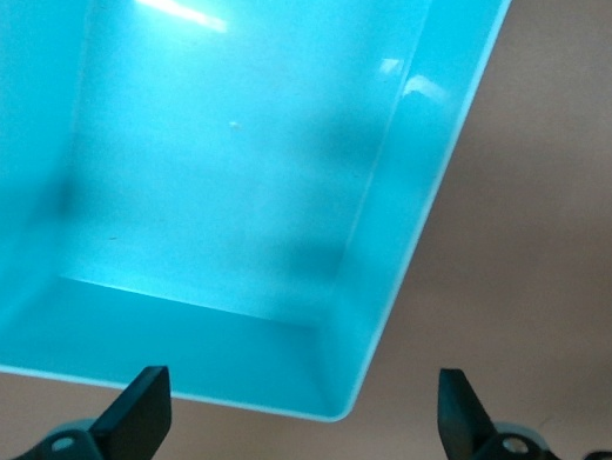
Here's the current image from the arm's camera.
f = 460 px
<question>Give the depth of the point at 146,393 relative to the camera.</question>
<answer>13.7cm from the camera.</answer>
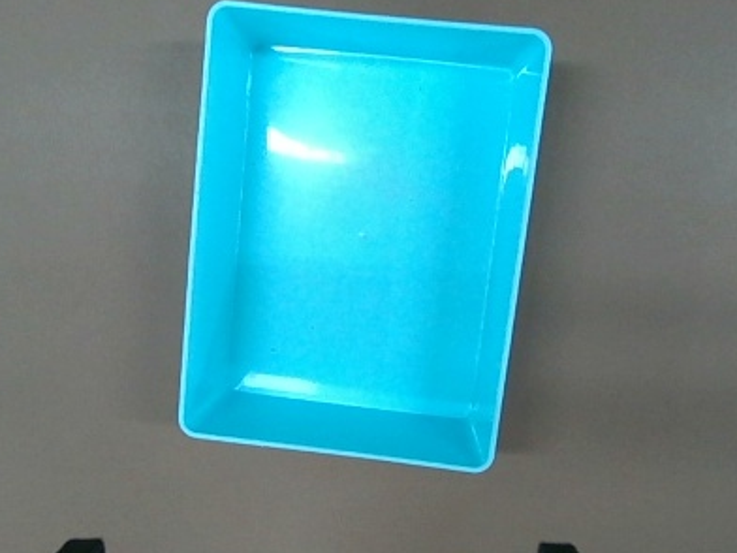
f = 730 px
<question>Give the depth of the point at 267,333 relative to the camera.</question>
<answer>64.1cm from the camera.</answer>
